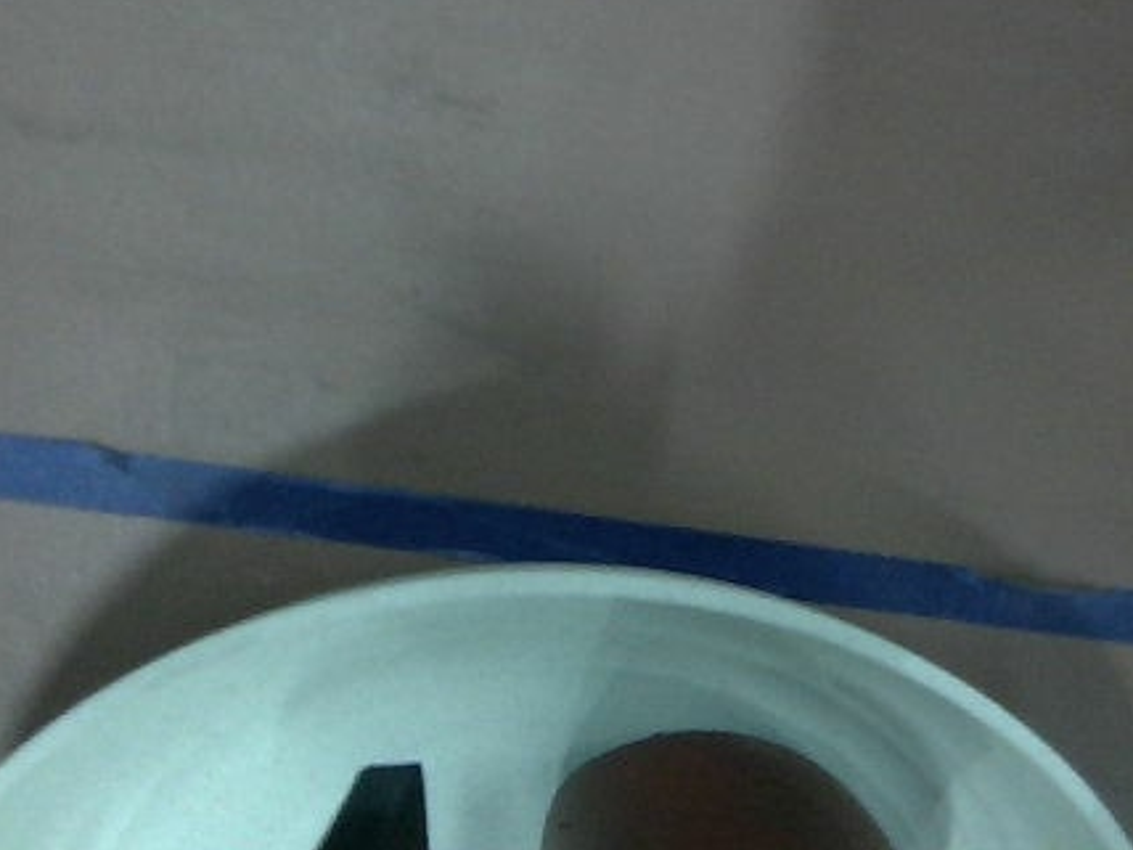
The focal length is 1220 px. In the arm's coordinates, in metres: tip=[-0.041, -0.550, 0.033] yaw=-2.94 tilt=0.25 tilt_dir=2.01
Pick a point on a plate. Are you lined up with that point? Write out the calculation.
Plate: at (152, 827)
Where the gripper would land: (770, 676)
Gap right in the image: about -0.095 m
Gap up in the image: about -0.024 m
Image right, in the arm's axes = (cos(yaw), sin(yaw)) = (cos(-2.94), sin(-2.94)) = (-0.980, -0.200)
Image up, in the arm's axes = (-sin(yaw), cos(yaw)) = (0.200, -0.980)
Move = gap right * image right + gap up * image up = -0.095 * (-0.980, -0.200) + (-0.024) * (0.200, -0.980) = (0.088, 0.043) m
Goal = tip + move = (-0.041, -0.550) + (0.088, 0.043) = (0.047, -0.507) m
Distance to move = sqrt(0.088^2 + 0.043^2) = 0.098 m
Lined up (within 0.02 m)? 0.098 >= 0.02, so no
